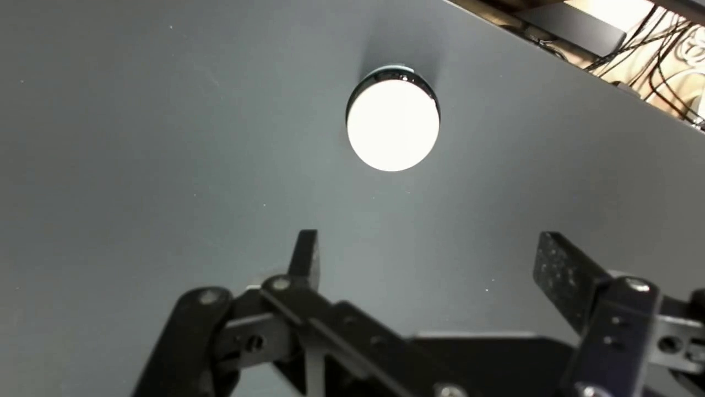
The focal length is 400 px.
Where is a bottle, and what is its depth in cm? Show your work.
Position in the image: (393, 126)
Edge pixels: (345, 118), (439, 118)
Span in the image = 439 - 345 = 94 px
Actual span ≈ 5.7 cm
Distance from the camera = focal length · actual span / span in the image = 400 · 5.7 / 94 = 24.3 cm
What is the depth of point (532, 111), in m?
0.344
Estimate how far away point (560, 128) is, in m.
0.347
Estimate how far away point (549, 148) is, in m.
0.354
